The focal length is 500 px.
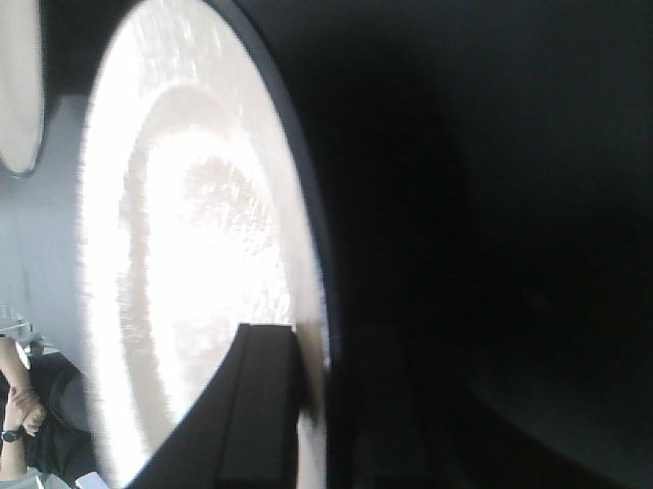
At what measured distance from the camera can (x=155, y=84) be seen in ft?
0.57

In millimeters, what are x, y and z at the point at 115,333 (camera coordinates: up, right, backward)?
(-48, -97, -237)

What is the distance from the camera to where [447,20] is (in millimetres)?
130

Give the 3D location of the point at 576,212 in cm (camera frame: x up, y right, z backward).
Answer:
(0.4, 5.6, -11.3)

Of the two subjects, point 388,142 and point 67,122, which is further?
point 67,122

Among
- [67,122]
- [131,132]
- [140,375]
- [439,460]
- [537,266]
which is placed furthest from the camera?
[67,122]

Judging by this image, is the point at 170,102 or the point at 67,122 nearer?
the point at 170,102

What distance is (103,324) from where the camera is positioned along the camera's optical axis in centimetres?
24.0

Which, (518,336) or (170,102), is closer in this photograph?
(518,336)

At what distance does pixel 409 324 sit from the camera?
15.4 cm

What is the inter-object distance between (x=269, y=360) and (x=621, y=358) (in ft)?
0.25

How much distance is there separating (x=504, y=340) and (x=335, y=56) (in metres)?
0.10

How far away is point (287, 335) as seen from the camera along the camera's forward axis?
3.98 inches

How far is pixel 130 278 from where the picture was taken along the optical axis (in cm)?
23.5

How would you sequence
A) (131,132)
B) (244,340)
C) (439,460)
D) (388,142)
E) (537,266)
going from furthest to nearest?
(131,132) > (388,142) > (537,266) > (244,340) > (439,460)

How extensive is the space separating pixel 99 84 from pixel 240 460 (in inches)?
7.20

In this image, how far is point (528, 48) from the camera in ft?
0.38

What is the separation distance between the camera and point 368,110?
0.505ft

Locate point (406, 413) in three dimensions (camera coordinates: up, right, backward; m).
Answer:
(-0.028, 0.012, -0.077)

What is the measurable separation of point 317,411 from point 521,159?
74mm

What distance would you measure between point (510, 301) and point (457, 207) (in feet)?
0.09

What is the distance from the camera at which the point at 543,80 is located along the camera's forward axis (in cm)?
11.4

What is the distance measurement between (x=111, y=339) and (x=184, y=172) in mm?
99
